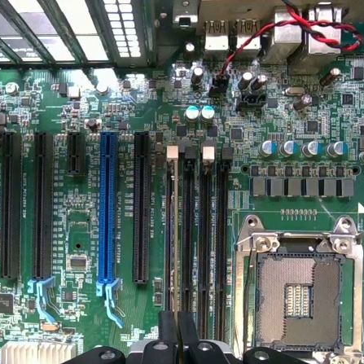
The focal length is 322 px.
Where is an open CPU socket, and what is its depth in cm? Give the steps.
Pixel: (301, 297)
Edge pixels: (235, 293), (361, 296)
Span in pixels = sqrt((361 - 235)^2 + (296 - 293)^2) = 126 px
Real span ≈ 7.6 cm
Depth = focal length * real span / span in pixels = 322 * 7.6 / 126 = 19.4 cm
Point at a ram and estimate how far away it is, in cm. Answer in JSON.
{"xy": [172, 236], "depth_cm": 19.6}
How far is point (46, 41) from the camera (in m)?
0.175
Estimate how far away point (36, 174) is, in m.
0.199
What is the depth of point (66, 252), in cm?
20.1
